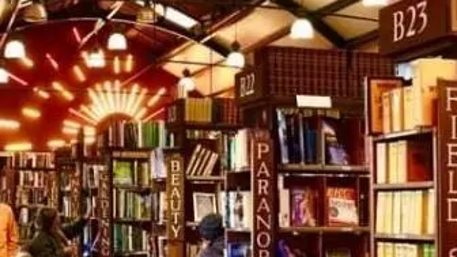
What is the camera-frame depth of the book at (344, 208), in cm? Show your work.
Edges: (342, 186), (342, 226)
True size across the view ~ 25.3 cm
Size in pixels = 226 - 186 = 40 px
Focal length ~ 830 px
Depth = focal length * true size / size in pixels = 830 * 25.3 / 40 = 525.0 cm
